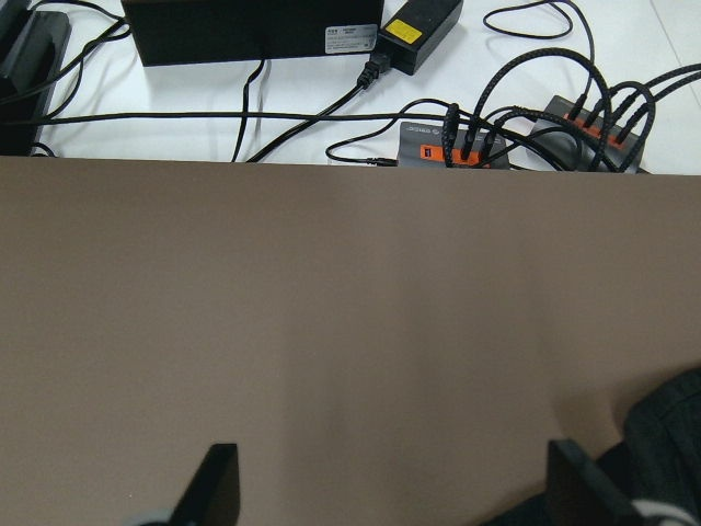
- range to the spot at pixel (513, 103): 48.3 cm
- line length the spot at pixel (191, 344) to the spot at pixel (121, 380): 4.0 cm
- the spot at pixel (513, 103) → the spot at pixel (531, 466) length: 34.2 cm
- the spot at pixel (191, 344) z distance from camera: 28.8 cm
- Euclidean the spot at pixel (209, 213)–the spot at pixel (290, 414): 14.2 cm
